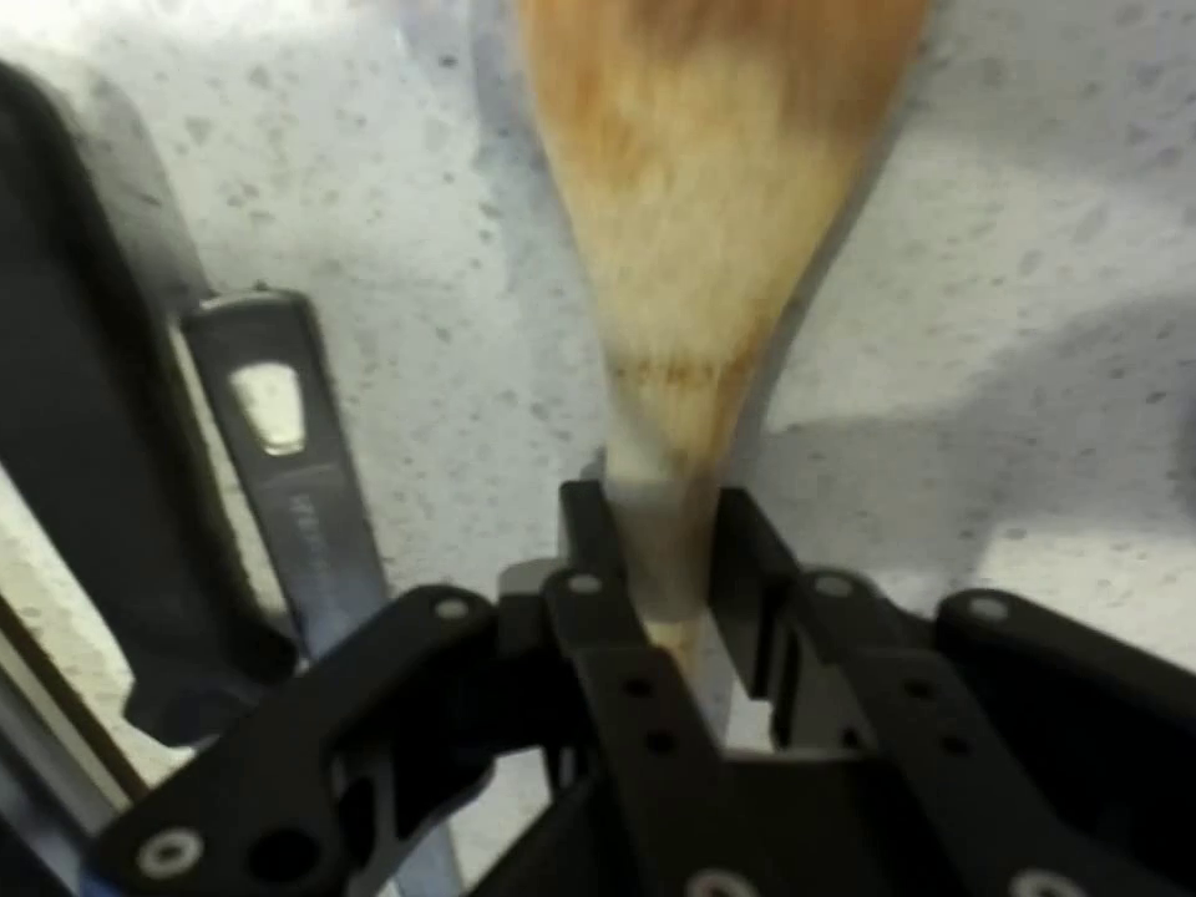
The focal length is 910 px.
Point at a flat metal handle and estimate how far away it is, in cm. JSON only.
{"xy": [299, 498], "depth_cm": 17.0}
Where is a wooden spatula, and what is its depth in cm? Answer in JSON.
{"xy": [703, 238], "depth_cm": 13.0}
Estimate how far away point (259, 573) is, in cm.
18.0
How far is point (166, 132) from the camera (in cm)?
13.7
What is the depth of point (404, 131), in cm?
13.9
